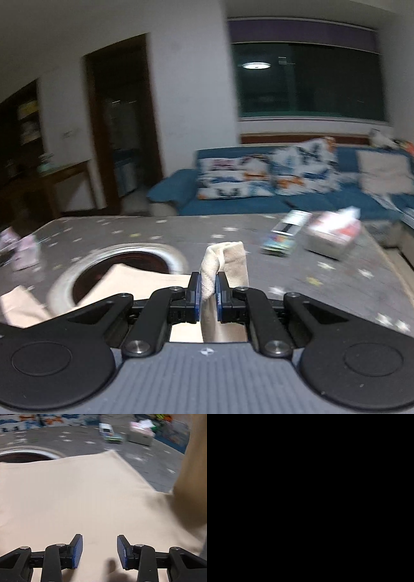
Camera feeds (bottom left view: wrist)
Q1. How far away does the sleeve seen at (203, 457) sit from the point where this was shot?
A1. About 19.9cm.

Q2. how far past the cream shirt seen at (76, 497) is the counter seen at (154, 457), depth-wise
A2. About 22.2cm.

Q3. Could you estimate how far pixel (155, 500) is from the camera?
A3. About 27.5cm.

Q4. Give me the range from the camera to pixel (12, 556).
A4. About 8.0cm.

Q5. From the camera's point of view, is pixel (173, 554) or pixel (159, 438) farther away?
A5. Pixel (159, 438).

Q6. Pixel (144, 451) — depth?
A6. About 50.9cm.

